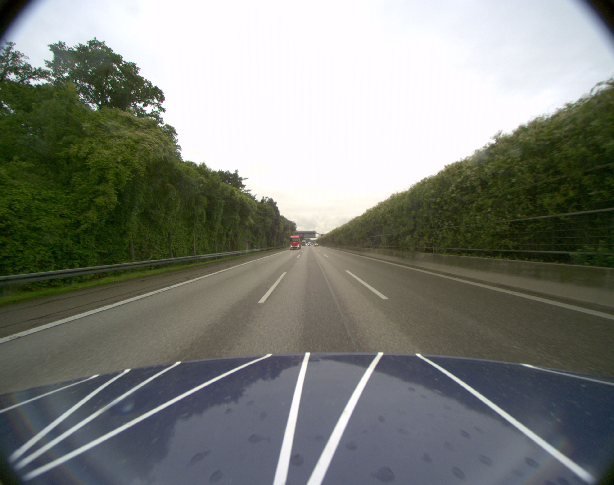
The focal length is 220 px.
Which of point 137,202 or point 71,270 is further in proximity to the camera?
point 137,202

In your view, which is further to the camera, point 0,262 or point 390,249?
point 390,249

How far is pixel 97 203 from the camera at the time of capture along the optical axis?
10.3m

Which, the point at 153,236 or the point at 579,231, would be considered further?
the point at 153,236

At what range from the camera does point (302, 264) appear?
16718 millimetres

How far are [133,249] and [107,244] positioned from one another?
1.39 m

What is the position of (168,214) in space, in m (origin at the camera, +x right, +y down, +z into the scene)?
(-10.56, -2.31, 16.28)

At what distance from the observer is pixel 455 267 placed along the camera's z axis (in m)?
8.91

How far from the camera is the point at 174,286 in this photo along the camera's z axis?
9.15 meters

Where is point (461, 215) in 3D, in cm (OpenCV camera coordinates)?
(669, -129, 942)

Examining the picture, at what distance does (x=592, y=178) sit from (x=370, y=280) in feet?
21.3

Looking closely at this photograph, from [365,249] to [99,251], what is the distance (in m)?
21.4

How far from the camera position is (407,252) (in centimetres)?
1346

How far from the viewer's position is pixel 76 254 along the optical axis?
10.3 metres

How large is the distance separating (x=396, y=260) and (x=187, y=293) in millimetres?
12685

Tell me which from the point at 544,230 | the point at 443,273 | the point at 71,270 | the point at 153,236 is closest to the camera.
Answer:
the point at 544,230

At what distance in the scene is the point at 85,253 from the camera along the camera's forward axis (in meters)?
10.9

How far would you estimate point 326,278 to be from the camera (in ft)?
32.9

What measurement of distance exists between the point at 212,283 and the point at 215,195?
15730 millimetres

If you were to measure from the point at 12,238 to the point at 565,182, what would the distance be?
60.9 ft

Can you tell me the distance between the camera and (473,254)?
362 inches

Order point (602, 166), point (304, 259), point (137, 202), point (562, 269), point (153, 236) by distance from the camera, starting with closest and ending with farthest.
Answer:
point (602, 166) → point (562, 269) → point (137, 202) → point (153, 236) → point (304, 259)

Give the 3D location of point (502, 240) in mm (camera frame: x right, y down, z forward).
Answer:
(6906, -168, 7672)
